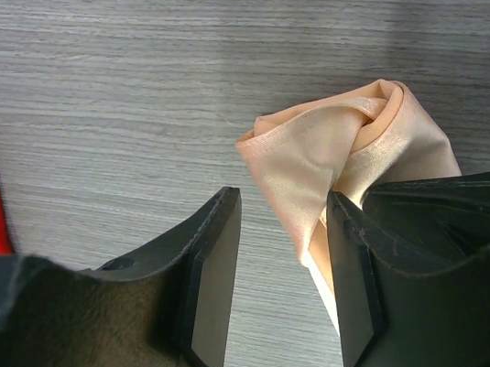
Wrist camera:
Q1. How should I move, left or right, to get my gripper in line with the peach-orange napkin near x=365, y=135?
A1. right

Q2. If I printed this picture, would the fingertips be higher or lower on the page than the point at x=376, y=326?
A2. higher

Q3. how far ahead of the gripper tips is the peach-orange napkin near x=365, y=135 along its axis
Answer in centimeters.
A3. 0.9

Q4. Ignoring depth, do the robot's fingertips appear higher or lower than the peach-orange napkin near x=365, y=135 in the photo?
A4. lower

